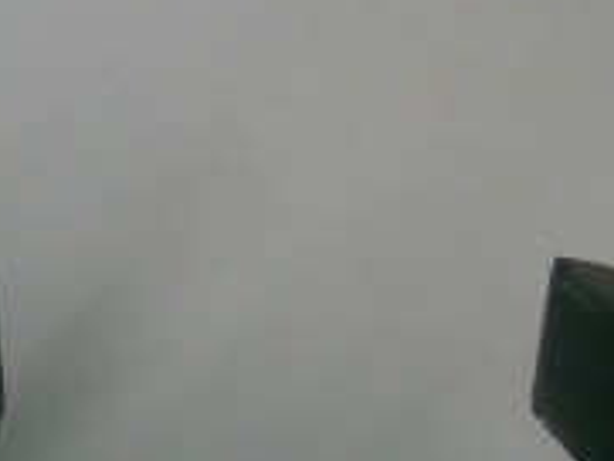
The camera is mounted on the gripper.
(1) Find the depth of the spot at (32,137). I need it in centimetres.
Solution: 15.3cm
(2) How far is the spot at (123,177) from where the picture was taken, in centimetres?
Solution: 16.0cm
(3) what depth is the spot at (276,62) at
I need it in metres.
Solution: 0.188m
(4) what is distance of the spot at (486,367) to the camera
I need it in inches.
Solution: 7.4in
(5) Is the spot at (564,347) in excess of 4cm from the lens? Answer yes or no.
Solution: yes
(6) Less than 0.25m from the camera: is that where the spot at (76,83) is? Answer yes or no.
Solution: yes
